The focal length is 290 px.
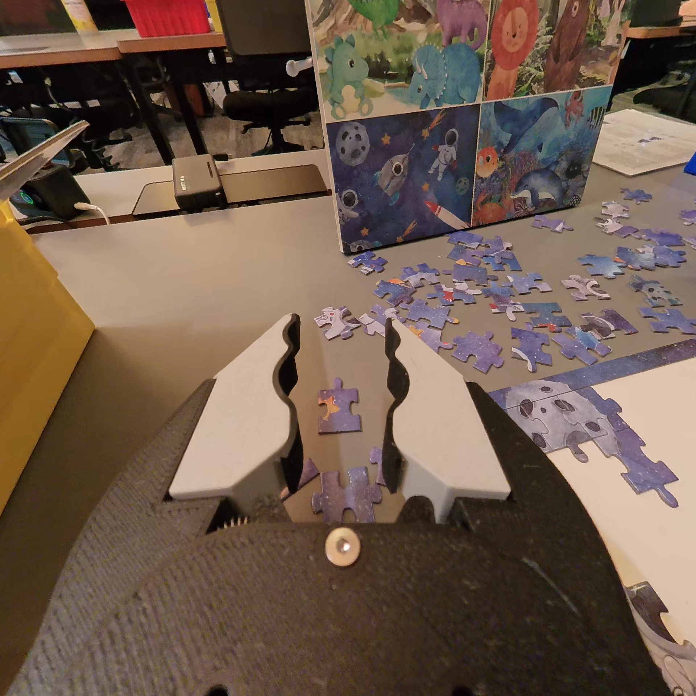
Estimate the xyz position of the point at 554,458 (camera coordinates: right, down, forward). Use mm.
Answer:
(121, 65, 172)

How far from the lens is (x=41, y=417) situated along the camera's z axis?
0.618 feet

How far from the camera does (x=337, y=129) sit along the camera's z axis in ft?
0.812

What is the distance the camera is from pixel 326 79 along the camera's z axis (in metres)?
0.230

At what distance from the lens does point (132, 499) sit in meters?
0.061

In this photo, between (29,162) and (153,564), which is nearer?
(153,564)

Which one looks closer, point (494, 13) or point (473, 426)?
point (473, 426)

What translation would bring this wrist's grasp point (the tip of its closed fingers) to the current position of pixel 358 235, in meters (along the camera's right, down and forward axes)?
(0.011, -0.099, 0.143)

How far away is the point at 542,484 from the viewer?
0.211ft

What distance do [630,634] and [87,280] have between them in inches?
15.92

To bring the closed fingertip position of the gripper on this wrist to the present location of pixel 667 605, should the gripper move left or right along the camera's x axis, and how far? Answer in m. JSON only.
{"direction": "right", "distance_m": 0.142}

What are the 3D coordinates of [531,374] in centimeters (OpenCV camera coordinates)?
(13.1, 1.9, 20.8)

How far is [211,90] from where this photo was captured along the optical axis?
2980 millimetres

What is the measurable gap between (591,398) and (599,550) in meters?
0.183

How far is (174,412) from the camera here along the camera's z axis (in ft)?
0.643

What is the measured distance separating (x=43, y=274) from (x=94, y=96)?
162.3 cm

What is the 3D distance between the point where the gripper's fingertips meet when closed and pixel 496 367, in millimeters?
127

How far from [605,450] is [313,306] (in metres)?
0.225

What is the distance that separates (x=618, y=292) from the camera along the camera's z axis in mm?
259

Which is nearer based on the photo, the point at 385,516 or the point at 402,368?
the point at 402,368

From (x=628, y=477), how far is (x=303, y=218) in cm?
36.6

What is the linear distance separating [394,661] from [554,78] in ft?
1.398

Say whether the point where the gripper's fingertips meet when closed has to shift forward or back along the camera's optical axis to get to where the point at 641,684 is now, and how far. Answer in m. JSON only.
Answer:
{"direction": "back", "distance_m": 0.113}

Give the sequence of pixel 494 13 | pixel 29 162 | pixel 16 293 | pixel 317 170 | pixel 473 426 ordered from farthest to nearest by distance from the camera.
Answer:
1. pixel 317 170
2. pixel 494 13
3. pixel 16 293
4. pixel 29 162
5. pixel 473 426

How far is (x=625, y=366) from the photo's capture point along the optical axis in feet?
0.687

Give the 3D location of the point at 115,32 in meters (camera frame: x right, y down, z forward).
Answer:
(-1.051, -1.422, 1.318)

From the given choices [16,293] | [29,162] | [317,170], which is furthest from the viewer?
[317,170]
